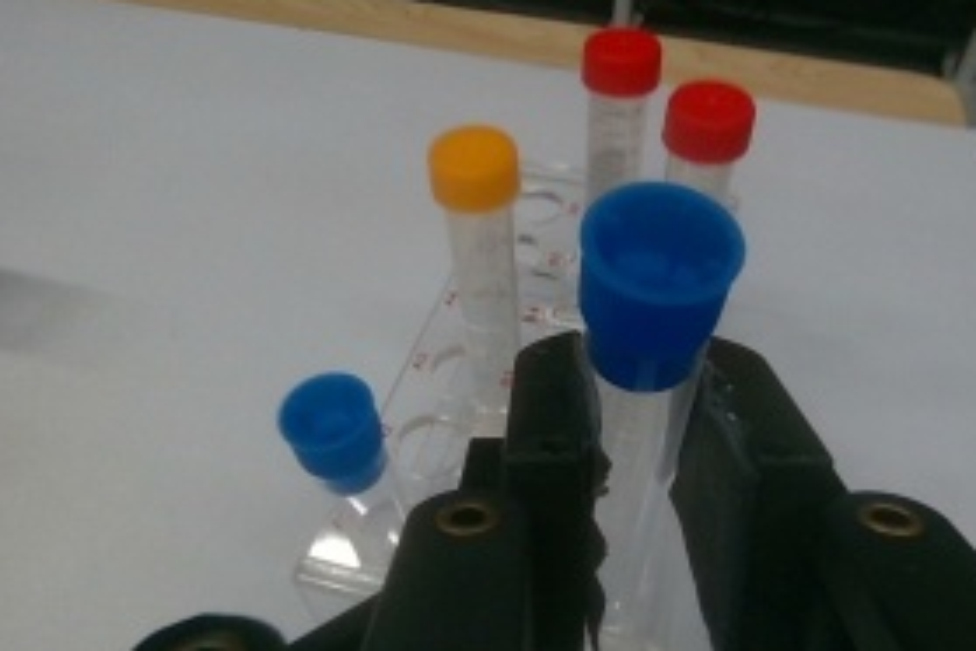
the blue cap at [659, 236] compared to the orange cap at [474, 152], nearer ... the blue cap
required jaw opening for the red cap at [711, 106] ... 19 millimeters
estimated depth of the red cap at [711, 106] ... 176 millimeters
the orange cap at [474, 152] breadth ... 19 millimeters
